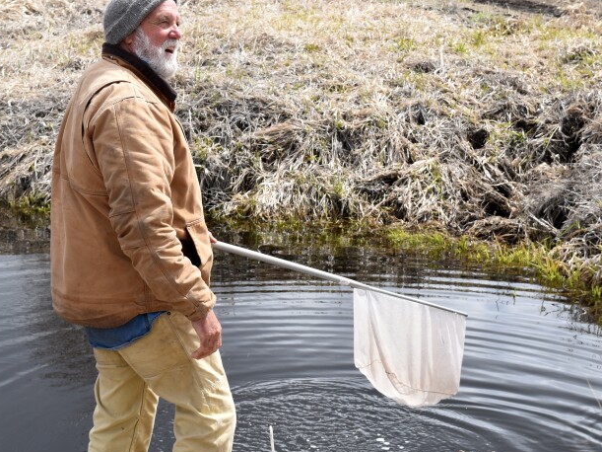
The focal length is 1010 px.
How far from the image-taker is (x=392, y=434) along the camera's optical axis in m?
5.11

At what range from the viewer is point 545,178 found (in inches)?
364

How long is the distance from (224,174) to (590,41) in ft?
15.7

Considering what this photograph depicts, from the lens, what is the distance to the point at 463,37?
12.4 meters

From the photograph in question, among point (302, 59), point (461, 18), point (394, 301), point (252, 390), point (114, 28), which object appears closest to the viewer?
point (114, 28)

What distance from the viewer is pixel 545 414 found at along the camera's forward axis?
540 centimetres

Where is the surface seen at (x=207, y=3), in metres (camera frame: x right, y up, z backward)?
(-1.39, 3.30, -14.92)

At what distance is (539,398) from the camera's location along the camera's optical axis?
561 centimetres

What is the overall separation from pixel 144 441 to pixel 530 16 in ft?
36.8

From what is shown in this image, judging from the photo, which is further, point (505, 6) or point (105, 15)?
point (505, 6)

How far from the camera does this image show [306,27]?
42.3 feet

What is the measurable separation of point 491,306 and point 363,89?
4.11 metres

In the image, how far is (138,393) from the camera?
13.3 ft

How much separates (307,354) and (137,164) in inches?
119

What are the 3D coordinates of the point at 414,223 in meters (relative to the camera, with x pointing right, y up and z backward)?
(1.02, 0.02, -9.06)

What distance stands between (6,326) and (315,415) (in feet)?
8.03

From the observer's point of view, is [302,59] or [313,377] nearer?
[313,377]

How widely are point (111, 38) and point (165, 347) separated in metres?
1.17

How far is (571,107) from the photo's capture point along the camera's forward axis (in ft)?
32.5

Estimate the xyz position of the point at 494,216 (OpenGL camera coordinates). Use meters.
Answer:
(1.73, 0.08, -9.03)

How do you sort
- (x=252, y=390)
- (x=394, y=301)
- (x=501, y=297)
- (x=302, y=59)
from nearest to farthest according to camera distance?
(x=394, y=301)
(x=252, y=390)
(x=501, y=297)
(x=302, y=59)

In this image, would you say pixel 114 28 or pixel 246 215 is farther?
pixel 246 215

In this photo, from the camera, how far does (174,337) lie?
3717mm
